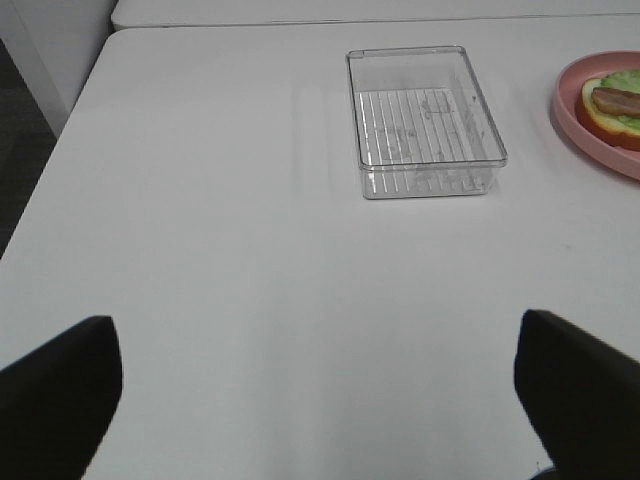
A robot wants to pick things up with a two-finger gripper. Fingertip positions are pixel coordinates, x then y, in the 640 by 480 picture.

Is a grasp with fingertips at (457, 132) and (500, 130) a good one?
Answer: Yes

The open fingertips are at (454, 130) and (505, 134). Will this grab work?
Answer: Yes

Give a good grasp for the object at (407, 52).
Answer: [[449, 118], [497, 116]]

